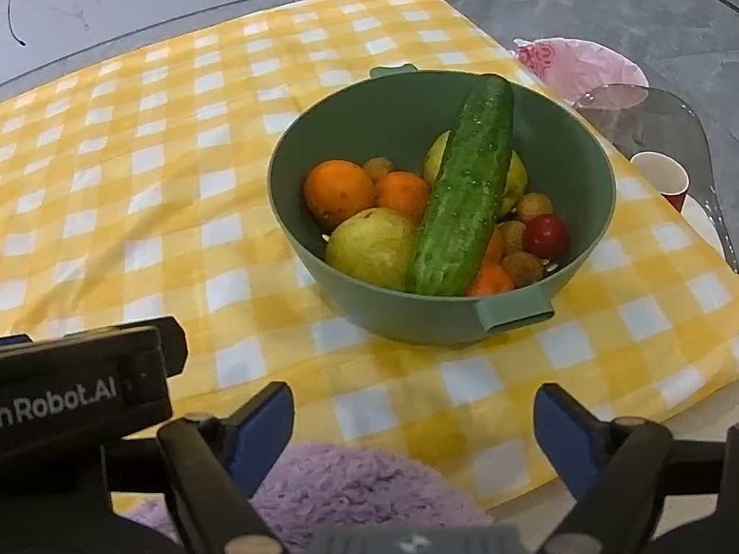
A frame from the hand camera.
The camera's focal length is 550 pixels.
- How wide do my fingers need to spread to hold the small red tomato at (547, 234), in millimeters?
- Best guess: 29 mm.
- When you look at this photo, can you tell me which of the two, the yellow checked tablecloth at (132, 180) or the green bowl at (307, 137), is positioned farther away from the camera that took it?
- The yellow checked tablecloth is deeper.
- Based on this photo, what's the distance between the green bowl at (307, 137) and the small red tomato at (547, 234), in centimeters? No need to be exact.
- I get 16 cm.
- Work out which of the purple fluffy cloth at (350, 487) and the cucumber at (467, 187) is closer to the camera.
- That would be the purple fluffy cloth.
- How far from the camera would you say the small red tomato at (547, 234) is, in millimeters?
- About 325 mm from the camera.
